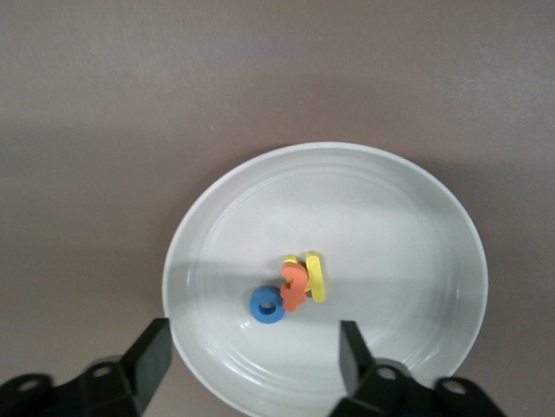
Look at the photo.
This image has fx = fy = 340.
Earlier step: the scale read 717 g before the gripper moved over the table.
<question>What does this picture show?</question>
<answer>A white plate on a brownish-grey surface holds a few small blue, orange and yellow pieces, with two black gripper fingers at the bottom edge.</answer>
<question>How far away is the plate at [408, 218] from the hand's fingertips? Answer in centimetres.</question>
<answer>11 cm</answer>
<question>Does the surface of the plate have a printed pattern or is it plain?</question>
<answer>Plain, no printed pattern</answer>
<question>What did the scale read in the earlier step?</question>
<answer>717 g</answer>
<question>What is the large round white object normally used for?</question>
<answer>It is normally used for serving or holding food.</answer>
